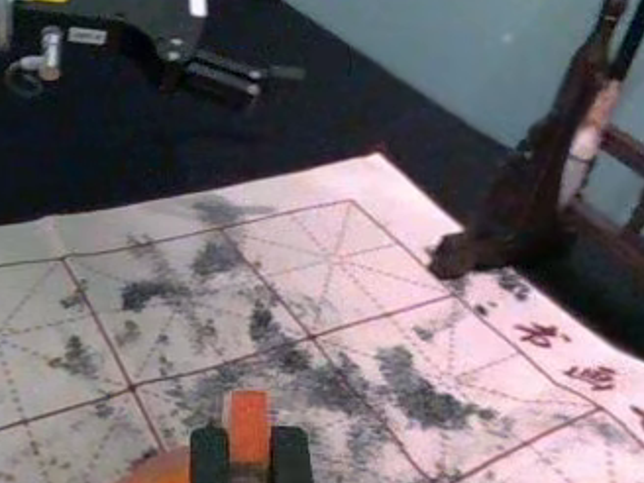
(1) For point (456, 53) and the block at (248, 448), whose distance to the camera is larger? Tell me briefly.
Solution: Point (456, 53), I'd say.
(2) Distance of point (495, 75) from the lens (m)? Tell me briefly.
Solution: The camera is 0.612 m from point (495, 75).
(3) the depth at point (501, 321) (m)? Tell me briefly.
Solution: It's 0.441 m away.
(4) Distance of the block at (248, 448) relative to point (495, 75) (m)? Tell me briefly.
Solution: They're about 0.510 m apart.
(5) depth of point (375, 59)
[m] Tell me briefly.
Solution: It's 0.715 m away.
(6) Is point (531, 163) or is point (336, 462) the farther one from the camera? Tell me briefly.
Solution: Point (531, 163) is more distant.
